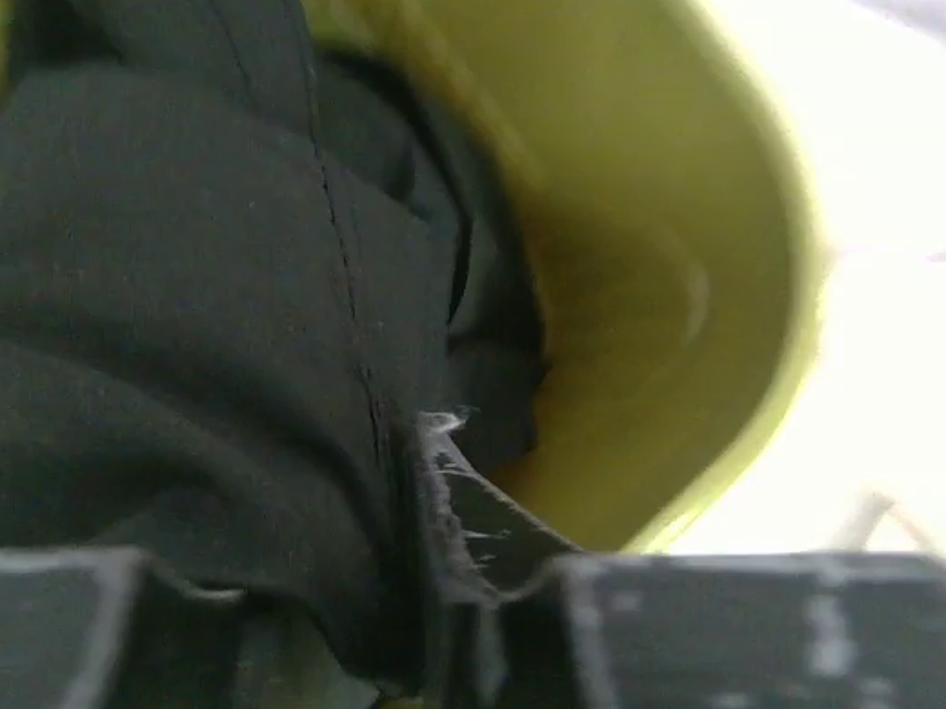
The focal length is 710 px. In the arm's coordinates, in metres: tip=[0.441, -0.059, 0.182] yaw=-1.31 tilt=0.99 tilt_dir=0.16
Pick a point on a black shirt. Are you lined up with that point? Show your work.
Black shirt: at (161, 266)
Spot straight below the gripper: (373, 429)
Error right in the picture ≈ -0.041 m
Error up in the picture ≈ 0.032 m
Picture right, in the arm's axes = (cos(yaw), sin(yaw)) = (cos(-1.31), sin(-1.31)) = (0.258, -0.966)
Picture up, in the arm's axes = (-sin(yaw), cos(yaw)) = (0.966, 0.258)
Move = error right × picture right + error up × picture up = -0.041 × (0.258, -0.966) + 0.032 × (0.966, 0.258) = (0.020, 0.048) m
New position = tip + move = (0.441, -0.059) + (0.020, 0.048) = (0.461, -0.011) m
Length of the move = √(0.020² + 0.048²) = 0.052 m
Lined up (within 0.02 m)? 0.052 ≥ 0.02, so no
